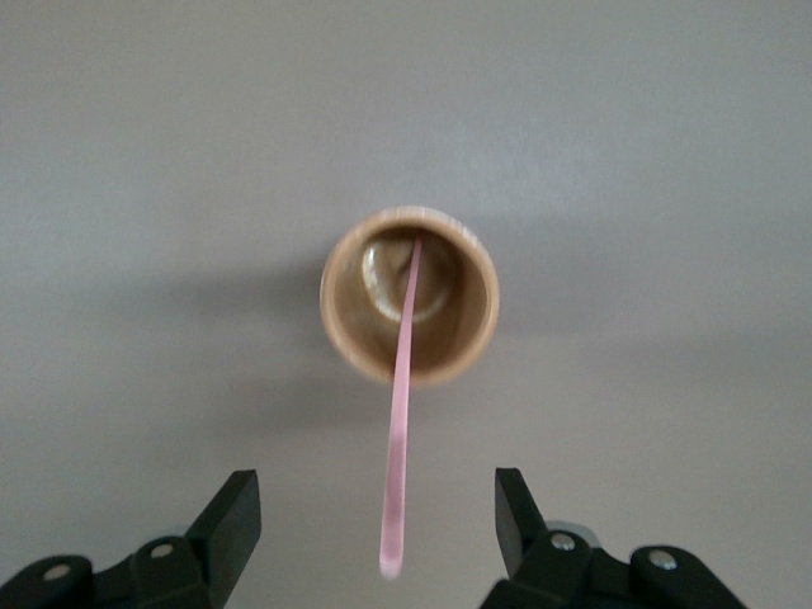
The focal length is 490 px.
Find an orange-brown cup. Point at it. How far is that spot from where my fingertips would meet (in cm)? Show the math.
Where the fingertips would meet: at (376, 485), depth: about 16.4 cm
Orange-brown cup: at (364, 275), depth: about 34.1 cm
Forward = object depth - fingertip depth = 34.1 - 16.4 = 17.7 cm
Right of the fingertips: about -2.0 cm
Down from the fingertips: about -8.1 cm
Distance = sqrt(forward^2 + right^2 + down^2) = sqrt(17.7^2 + (-2.0)^2 + (-8.1)^2) = 19.6 cm
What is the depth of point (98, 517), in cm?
38.1
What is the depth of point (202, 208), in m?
0.344
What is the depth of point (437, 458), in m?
0.374
